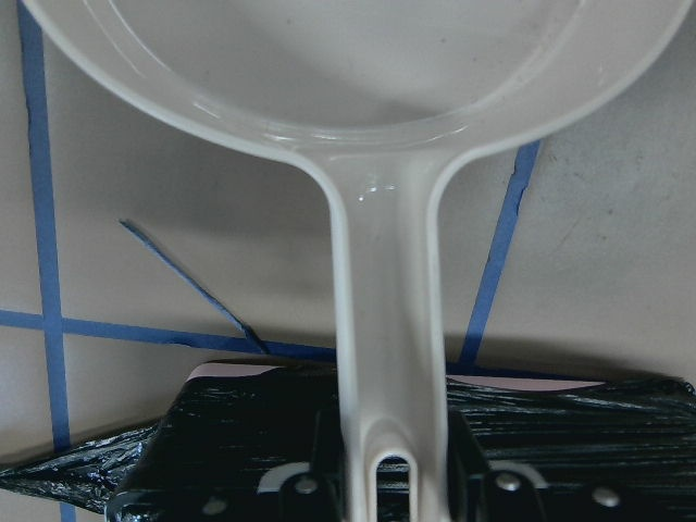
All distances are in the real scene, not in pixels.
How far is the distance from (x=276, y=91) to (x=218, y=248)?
0.329 feet

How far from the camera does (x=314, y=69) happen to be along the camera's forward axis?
0.642 feet

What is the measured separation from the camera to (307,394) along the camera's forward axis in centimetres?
26.1

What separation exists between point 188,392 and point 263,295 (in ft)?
0.21

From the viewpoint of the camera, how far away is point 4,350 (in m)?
0.28

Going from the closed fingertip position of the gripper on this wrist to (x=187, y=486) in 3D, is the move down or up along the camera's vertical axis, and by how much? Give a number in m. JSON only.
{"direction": "down", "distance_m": 0.032}

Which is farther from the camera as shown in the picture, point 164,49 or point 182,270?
point 182,270

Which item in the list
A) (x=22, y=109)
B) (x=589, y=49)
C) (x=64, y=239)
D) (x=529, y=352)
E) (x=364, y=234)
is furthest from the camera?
(x=529, y=352)

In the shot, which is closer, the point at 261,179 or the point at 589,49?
the point at 589,49

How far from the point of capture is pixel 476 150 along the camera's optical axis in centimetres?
15.1

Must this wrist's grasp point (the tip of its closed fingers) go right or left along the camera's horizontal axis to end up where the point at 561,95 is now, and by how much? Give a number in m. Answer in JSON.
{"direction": "right", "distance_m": 0.061}

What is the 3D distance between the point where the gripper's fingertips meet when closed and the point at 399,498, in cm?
5.7

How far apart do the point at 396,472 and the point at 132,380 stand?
173mm

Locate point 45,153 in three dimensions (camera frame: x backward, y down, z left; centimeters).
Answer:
(-24.3, -5.3, 14.7)

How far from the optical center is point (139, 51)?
0.18 metres

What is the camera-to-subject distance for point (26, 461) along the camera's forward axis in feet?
1.02

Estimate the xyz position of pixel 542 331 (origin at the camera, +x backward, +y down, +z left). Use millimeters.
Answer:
(-293, 40, -111)

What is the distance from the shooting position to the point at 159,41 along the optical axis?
183 millimetres

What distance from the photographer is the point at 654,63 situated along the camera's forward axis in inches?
9.41

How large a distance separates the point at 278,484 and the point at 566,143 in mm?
214

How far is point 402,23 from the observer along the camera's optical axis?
0.635 feet

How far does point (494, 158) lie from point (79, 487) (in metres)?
0.32

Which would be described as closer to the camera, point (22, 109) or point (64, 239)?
point (22, 109)

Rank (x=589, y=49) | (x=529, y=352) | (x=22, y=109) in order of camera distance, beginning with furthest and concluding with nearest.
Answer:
1. (x=529, y=352)
2. (x=22, y=109)
3. (x=589, y=49)

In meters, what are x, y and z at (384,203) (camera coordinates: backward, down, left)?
(-0.146, -0.017, -0.010)

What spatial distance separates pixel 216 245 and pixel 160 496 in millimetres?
121

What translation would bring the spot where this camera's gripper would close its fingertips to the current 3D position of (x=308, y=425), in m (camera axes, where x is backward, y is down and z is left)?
(-0.079, 0.020, 0.033)
